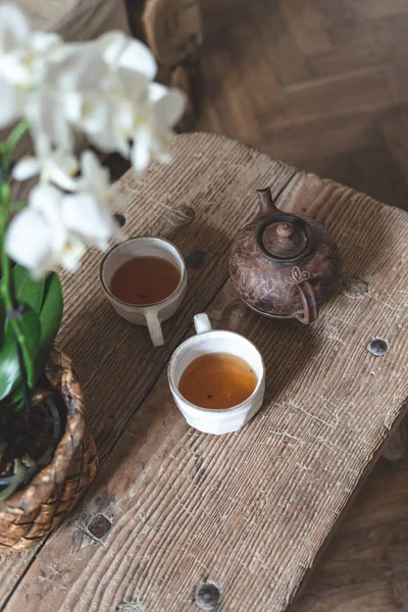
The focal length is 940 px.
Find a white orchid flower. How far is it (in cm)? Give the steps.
Pixel: (57, 230)
Opposite edges: (6, 248), (109, 212)
Span in pixels = sqrt((109 - 6)^2 + (248 - 212)^2) = 109 px
Real span ≈ 7.2 cm
Depth = focal length * real span / span in pixels = 940 * 7.2 / 109 = 62.1 cm
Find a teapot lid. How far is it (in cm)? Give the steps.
Pixel: (286, 238)
Opposite edges: (257, 235), (313, 241)
Span in pixels = sqrt((313 - 257)^2 + (241 - 235)^2) = 56 px
Real span ≈ 5.3 cm
Depth = focal length * real span / span in pixels = 940 * 5.3 / 56 = 89.0 cm
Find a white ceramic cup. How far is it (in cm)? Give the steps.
Pixel: (216, 346)
Opposite edges: (204, 312), (226, 432)
Span in pixels = sqrt((226 - 204)^2 + (432 - 312)^2) = 122 px
Real span ≈ 11.3 cm
Depth = focal length * real span / span in pixels = 940 * 11.3 / 122 = 87.1 cm
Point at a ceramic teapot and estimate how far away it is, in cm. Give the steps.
Pixel: (285, 263)
Opposite edges: (257, 191), (315, 318)
Span in pixels = sqrt((315 - 257)^2 + (318 - 191)^2) = 140 px
Real span ≈ 13.3 cm
Depth = focal length * real span / span in pixels = 940 * 13.3 / 140 = 89.3 cm
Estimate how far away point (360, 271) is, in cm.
98.2
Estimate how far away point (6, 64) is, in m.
0.597
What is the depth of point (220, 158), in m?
1.080
